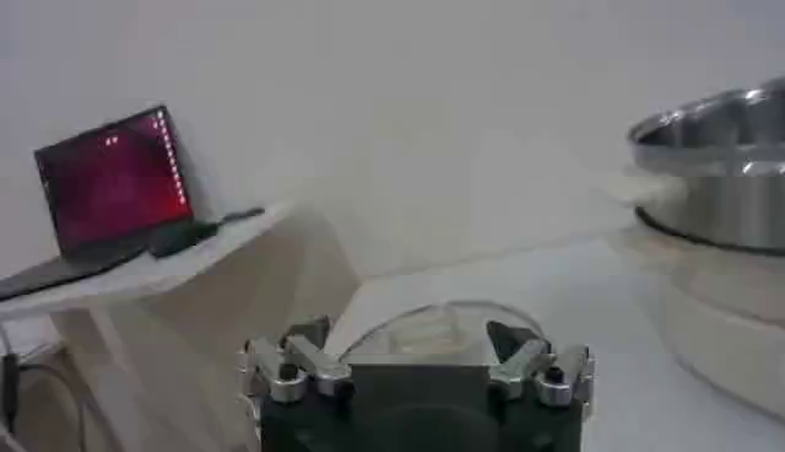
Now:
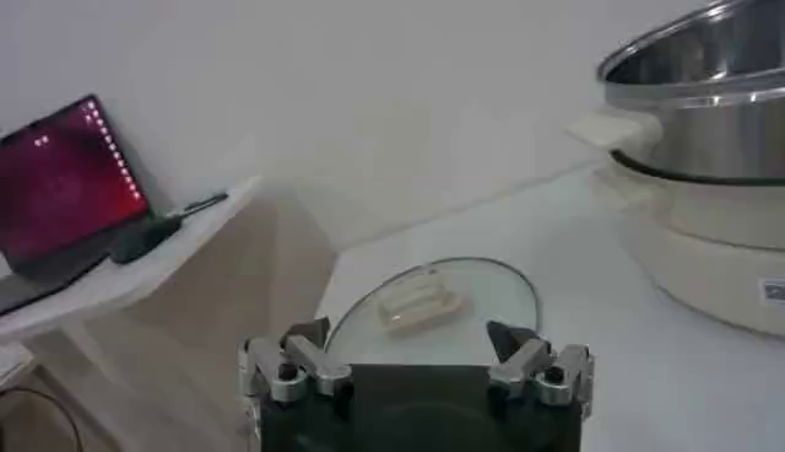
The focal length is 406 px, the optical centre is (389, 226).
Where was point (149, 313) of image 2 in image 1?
[171, 314]
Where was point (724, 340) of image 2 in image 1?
[747, 426]
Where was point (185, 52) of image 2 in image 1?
[250, 76]
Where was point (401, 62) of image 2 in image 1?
[446, 107]
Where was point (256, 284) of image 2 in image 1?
[277, 301]
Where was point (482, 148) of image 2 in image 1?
[515, 198]
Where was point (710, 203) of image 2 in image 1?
[733, 271]
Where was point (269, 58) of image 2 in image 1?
[323, 90]
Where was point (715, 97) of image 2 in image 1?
[745, 164]
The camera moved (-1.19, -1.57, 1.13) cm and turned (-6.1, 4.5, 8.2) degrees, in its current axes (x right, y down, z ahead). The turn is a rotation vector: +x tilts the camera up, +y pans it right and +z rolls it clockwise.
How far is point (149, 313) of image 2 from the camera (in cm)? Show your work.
In image 1: (171, 314)
Lens distortion: small
Without the rotation = (171, 314) rotated by (6.1, -4.5, -8.2) degrees = (146, 306)
Shift in y = 306 - 313 = -7 px, too small to triangulate
Estimated depth ≈ 100.8 cm
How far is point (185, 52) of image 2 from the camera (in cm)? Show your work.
In image 1: (250, 76)
Lens distortion: small
Without the rotation = (250, 76) rotated by (6.1, -4.5, -8.2) degrees = (181, 45)
Shift in y = 45 - 52 = -7 px, too small to triangulate
Estimated depth ≈ 72.4 cm
